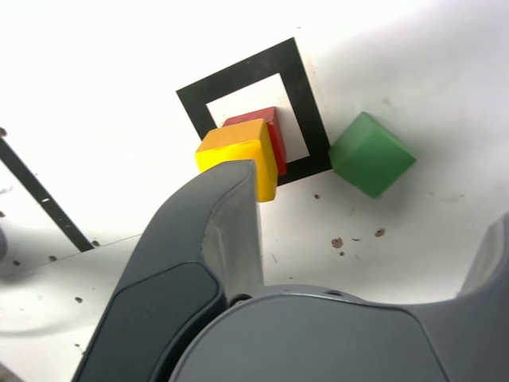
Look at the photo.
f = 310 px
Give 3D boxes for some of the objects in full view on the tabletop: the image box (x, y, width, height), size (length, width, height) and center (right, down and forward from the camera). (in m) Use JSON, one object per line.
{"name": "green cube", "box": [329, 112, 87, 86], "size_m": [0.042, 0.042, 0.042], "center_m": [0.084, -0.030, 0.230]}

